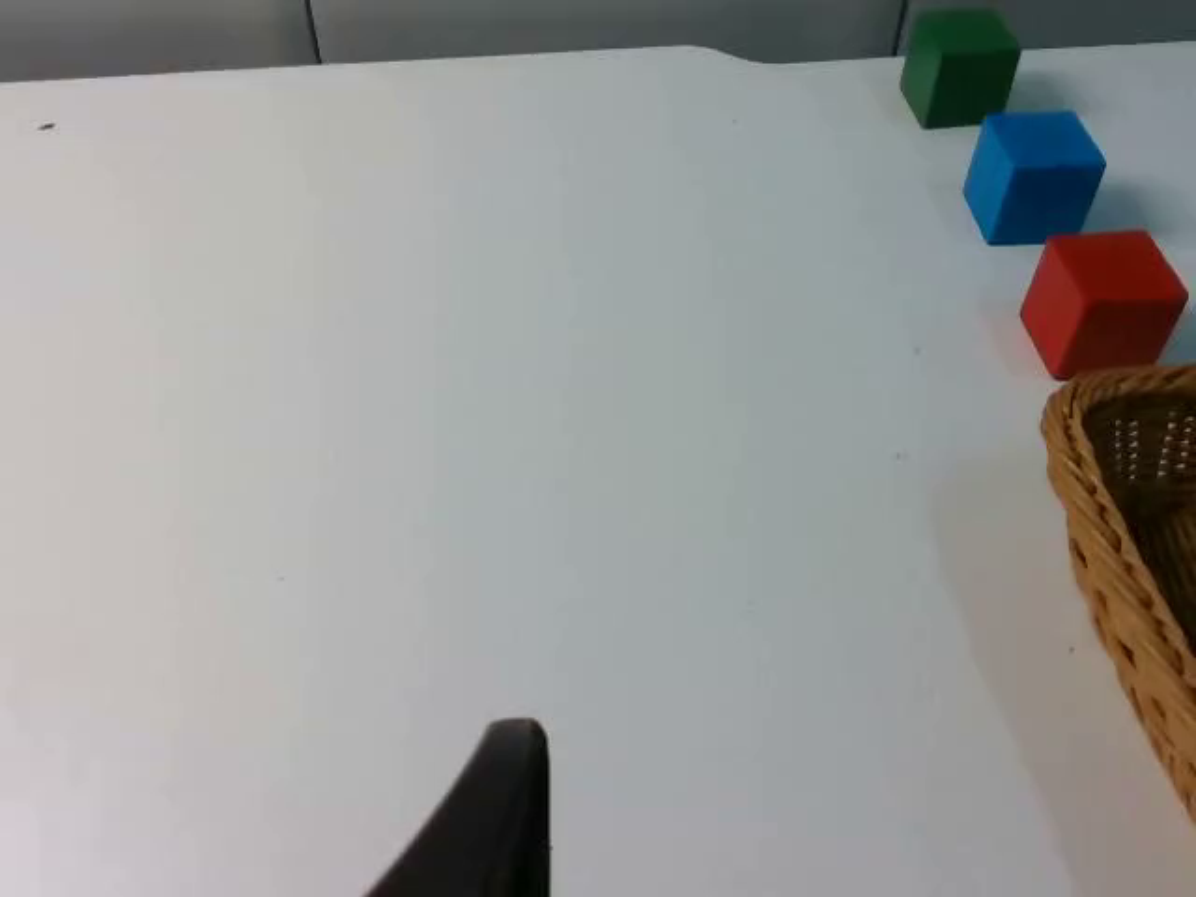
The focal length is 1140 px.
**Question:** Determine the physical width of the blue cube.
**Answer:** 70 millimeters

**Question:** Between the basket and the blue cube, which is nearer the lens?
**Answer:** the basket

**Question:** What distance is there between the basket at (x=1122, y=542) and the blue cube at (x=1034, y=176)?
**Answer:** 250 millimeters

